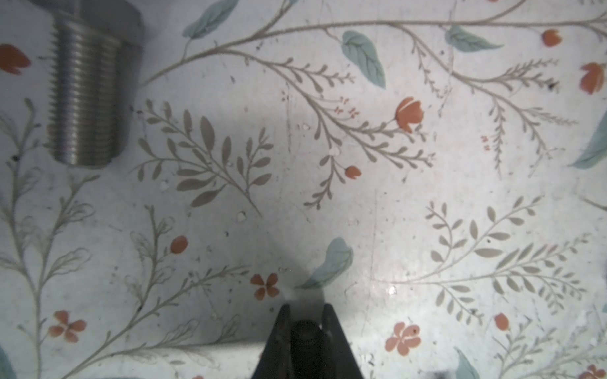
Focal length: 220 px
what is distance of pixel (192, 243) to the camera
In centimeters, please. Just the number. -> 9.1
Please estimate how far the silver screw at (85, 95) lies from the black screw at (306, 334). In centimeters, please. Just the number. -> 11.0
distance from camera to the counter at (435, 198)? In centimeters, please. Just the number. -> 9.3
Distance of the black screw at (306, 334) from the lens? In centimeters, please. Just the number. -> 9.3
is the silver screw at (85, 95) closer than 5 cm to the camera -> No.
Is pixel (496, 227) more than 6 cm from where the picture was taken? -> Yes.
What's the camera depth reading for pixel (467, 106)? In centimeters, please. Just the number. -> 8.9
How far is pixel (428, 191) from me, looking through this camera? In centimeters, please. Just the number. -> 9.3
